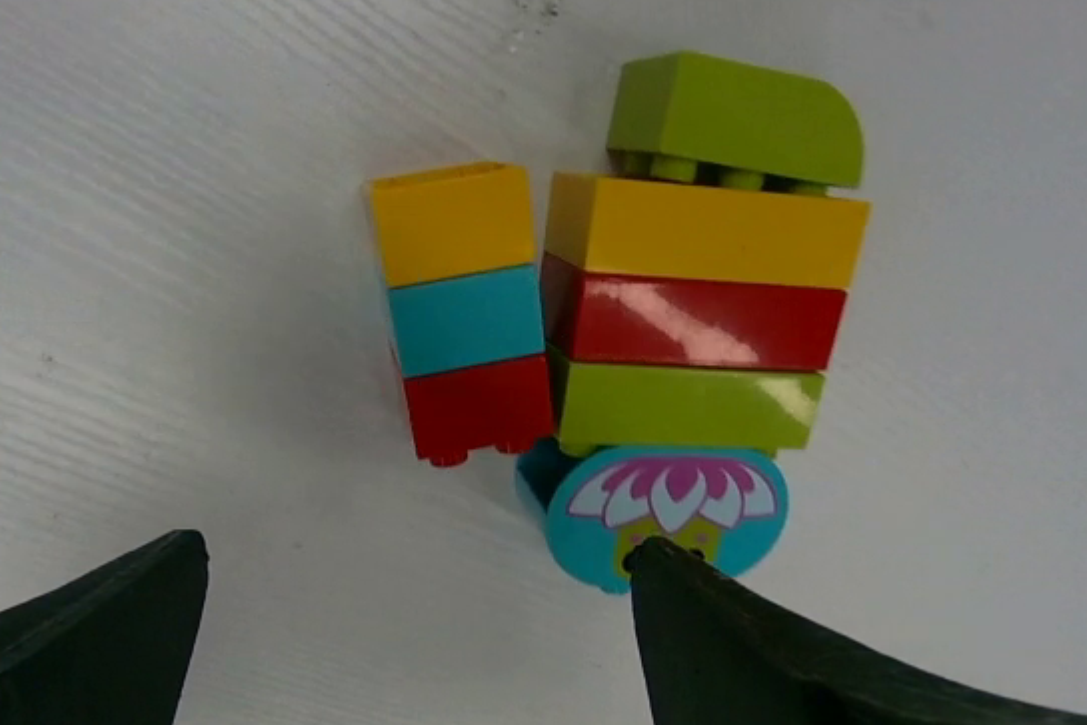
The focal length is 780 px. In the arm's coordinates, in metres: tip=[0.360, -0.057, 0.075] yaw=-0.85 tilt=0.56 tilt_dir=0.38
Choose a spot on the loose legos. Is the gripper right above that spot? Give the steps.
Loose legos: pixel (620, 310)
Spot straight below the gripper: (375, 449)
Offset right in the image: about 0.050 m
Offset up in the image: about 0.040 m
Image right, in the arm's axes = (cos(yaw), sin(yaw)) = (cos(-0.85), sin(-0.85)) = (0.660, -0.751)
Image up, in the arm's axes = (-sin(yaw), cos(yaw)) = (0.751, 0.660)
Move = offset right * image right + offset up * image up = 0.050 * (0.660, -0.751) + 0.040 * (0.751, 0.660) = (0.063, -0.011) m
Goal = tip + move = (0.360, -0.057) + (0.063, -0.011) = (0.423, -0.068) m
Length of the move = sqrt(0.063^2 + (-0.011)^2) = 0.064 m
Lined up (within 0.02 m)? 0.064 >= 0.02, so no
